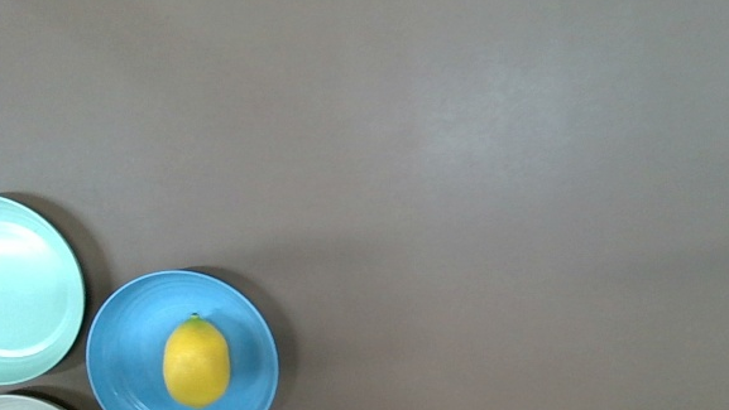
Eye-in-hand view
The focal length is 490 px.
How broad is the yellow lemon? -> 2.7 in
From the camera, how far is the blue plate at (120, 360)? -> 19.8 in, roughly.
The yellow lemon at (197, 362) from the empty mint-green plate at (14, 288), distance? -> The distance is about 8.9 in.
